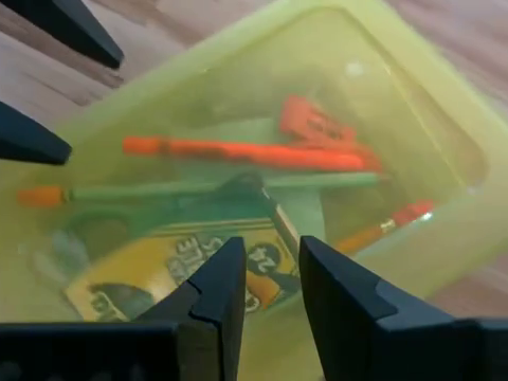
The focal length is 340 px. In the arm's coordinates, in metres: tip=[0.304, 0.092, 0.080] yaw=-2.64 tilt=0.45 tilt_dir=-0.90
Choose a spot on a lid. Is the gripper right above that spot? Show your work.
Lid: at (270, 259)
Going straight down, the gripper lands at: (274, 236)
Gap right in the picture ≈ -0.003 m
Gap up in the picture ≈ -0.013 m
Picture right, in the arm's axes = (cos(yaw), sin(yaw)) = (cos(-2.64), sin(-2.64)) = (-0.877, -0.481)
Picture up, in the arm's axes = (-sin(yaw), cos(yaw)) = (0.481, -0.877)
Move = gap right * picture right + gap up * picture up = -0.003 * (-0.877, -0.481) + (-0.013) * (0.481, -0.877) = (-0.004, 0.013) m
Target = tip + move = (0.304, 0.092) + (-0.004, 0.013) = (0.300, 0.105) m
Distance to move = sqrt((-0.004)^2 + 0.013^2) = 0.014 m
Lined up (within 0.02 m)? 0.014 < 0.02, so yes
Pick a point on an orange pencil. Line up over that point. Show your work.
Orange pencil: at (238, 153)
Going straight down, the gripper lands at: (274, 236)
Gap right in the picture ≈ -0.021 m
Gap up in the picture ≈ 0.049 m
Picture right, in the arm's axes = (cos(yaw), sin(yaw)) = (cos(-2.64), sin(-2.64)) = (-0.877, -0.481)
Picture up, in the arm's axes = (-sin(yaw), cos(yaw)) = (0.481, -0.877)
Move = gap right * picture right + gap up * picture up = -0.021 * (-0.877, -0.481) + 0.049 * (0.481, -0.877) = (0.042, -0.033) m
Target = tip + move = (0.304, 0.092) + (0.042, -0.033) = (0.346, 0.059) m
Distance to move = sqrt(0.042^2 + (-0.033)^2) = 0.053 m
Lined up already (within 0.02 m)? 0.053 >= 0.02, so no
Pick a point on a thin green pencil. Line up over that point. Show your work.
Thin green pencil: at (218, 191)
Going straight down, the gripper lands at: (274, 236)
Gap right in the picture ≈ -0.033 m
Gap up in the picture ≈ 0.027 m
Picture right, in the arm's axes = (cos(yaw), sin(yaw)) = (cos(-2.64), sin(-2.64)) = (-0.877, -0.481)
Picture up, in the arm's axes = (-sin(yaw), cos(yaw)) = (0.481, -0.877)
Move = gap right * picture right + gap up * picture up = -0.033 * (-0.877, -0.481) + 0.027 * (0.481, -0.877) = (0.042, -0.008) m
Target = tip + move = (0.304, 0.092) + (0.042, -0.008) = (0.346, 0.084) m
Distance to move = sqrt(0.042^2 + (-0.008)^2) = 0.043 m
Lined up already (within 0.02 m)? 0.043 >= 0.02, so no
